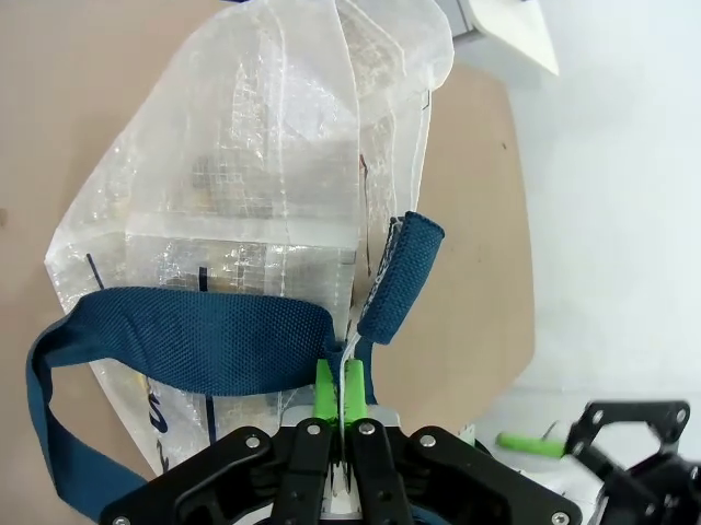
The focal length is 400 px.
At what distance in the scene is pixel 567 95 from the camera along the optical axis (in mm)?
1162

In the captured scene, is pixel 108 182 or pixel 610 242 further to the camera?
pixel 610 242

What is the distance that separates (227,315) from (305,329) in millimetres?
30

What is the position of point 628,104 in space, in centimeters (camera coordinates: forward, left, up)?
(102.1, -92.9, 54.6)

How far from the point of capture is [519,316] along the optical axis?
0.722 meters

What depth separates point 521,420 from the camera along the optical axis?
1.448m

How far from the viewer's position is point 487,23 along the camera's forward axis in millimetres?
699

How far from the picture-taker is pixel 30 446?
0.208 metres

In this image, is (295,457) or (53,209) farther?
(53,209)

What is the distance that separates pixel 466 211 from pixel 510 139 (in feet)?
0.829

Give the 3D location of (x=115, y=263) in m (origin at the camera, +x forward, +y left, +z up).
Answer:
(0.265, 0.177, 0.004)

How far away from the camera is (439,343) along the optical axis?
21.05 inches

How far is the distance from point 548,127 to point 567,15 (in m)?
0.444

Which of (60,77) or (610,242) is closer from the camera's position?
(60,77)

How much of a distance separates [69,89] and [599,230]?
1437 millimetres

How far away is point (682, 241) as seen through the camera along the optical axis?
96.0 centimetres

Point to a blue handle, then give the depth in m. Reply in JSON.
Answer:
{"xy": [198, 339], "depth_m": 0.144}

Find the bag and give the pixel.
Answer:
[263, 197]

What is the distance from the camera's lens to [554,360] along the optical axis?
1.358 m
